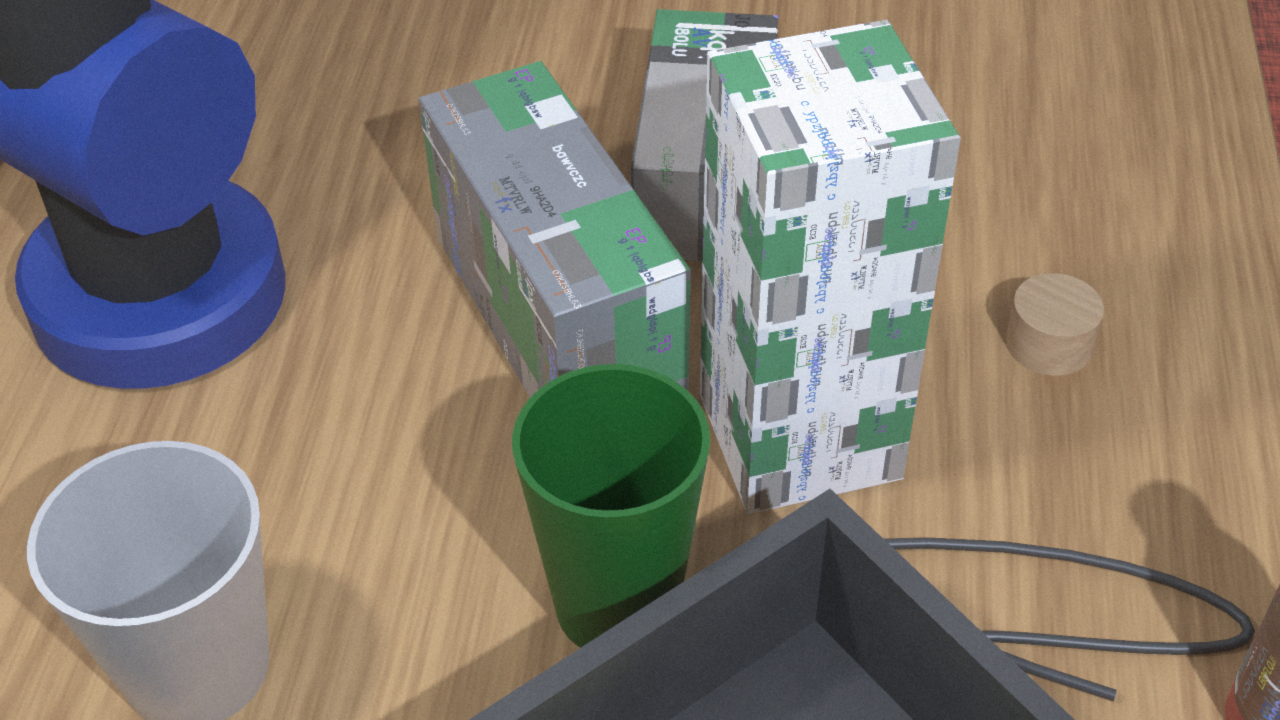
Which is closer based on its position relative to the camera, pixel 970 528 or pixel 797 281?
pixel 797 281

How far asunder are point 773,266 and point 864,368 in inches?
3.26

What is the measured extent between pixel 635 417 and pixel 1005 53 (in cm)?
41.6

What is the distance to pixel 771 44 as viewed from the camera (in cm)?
65.0

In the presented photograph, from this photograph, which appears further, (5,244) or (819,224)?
(5,244)

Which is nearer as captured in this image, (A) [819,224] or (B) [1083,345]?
(A) [819,224]

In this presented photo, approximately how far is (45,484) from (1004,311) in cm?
46.3

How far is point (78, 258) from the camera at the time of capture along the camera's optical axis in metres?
0.779

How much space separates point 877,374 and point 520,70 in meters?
0.242

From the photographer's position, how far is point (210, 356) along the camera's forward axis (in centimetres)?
79.9

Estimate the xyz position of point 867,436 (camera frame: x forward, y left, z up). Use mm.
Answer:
(730, -99, -33)

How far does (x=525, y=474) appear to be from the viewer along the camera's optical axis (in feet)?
2.046

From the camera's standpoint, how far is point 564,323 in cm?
70.9

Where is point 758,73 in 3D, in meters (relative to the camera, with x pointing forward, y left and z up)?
(0.638, -0.045, 0.109)

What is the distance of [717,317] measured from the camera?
0.726 metres

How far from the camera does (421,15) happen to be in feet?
3.284

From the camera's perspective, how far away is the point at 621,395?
66.7 cm
